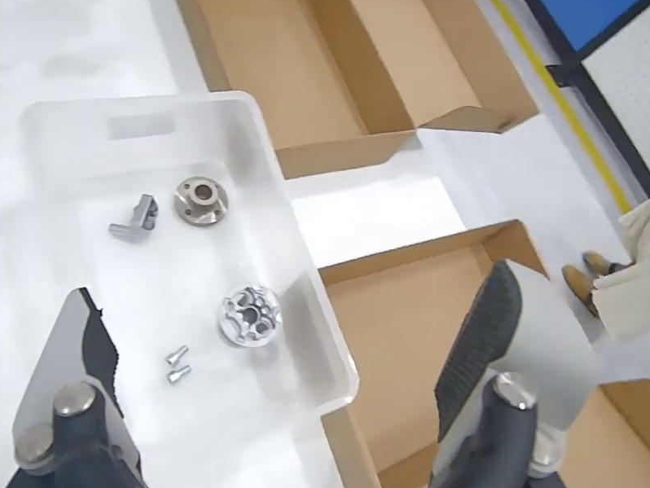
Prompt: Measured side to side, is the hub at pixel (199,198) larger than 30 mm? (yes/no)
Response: Yes

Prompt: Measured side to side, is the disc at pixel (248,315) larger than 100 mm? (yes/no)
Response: No

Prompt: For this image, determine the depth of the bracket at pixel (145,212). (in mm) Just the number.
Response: 380

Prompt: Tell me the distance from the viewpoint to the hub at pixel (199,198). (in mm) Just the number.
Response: 413

